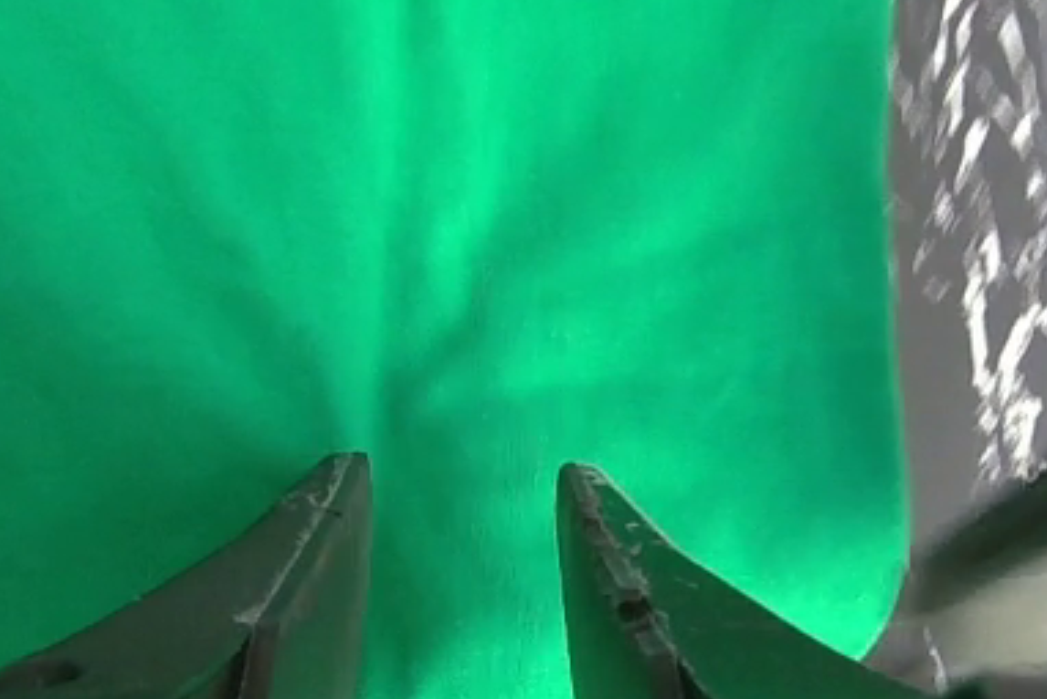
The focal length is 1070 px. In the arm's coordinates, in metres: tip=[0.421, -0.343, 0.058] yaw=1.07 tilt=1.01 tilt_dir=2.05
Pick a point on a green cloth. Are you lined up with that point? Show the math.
Green cloth: pixel (146, 100)
Spot straight below the gripper: (377, 475)
Offset right in the picture ~ -0.035 m
Offset up in the picture ~ 0.053 m
Picture right, in the arm's axes = (cos(yaw), sin(yaw)) = (cos(1.07), sin(1.07)) = (0.480, 0.877)
Picture up, in the arm's axes = (-sin(yaw), cos(yaw)) = (-0.877, 0.480)
Move = offset right * picture right + offset up * picture up = -0.035 * (0.480, 0.877) + 0.053 * (-0.877, 0.480) = (-0.063, -0.005) m
New position = tip + move = (0.421, -0.343) + (-0.063, -0.005) = (0.358, -0.348) m
Distance to move = sqrt((-0.063)**2 + (-0.005)**2) = 0.063 m
Lined up (within 0.02 m)? 0.063 >= 0.02, so no
